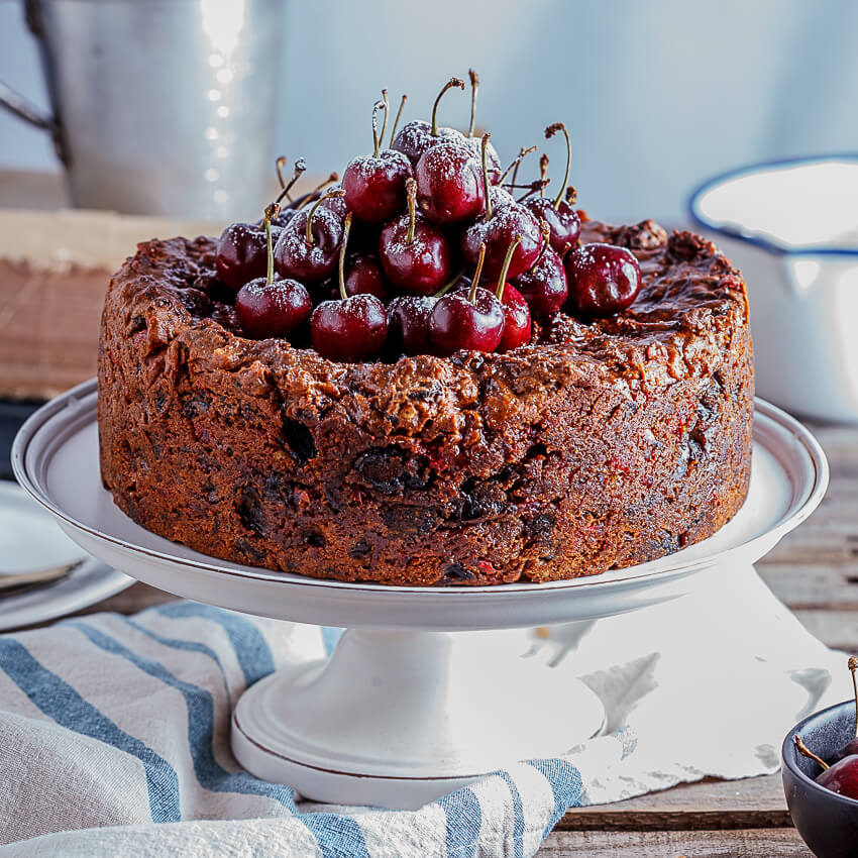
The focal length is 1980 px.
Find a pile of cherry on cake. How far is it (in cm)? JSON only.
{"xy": [422, 252], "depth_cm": 66.3}
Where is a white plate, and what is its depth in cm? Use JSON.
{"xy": [369, 605], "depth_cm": 64.8}
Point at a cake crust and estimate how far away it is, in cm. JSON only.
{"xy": [431, 428], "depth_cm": 64.7}
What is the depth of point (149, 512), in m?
0.706
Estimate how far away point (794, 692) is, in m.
0.781
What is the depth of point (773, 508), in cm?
73.9
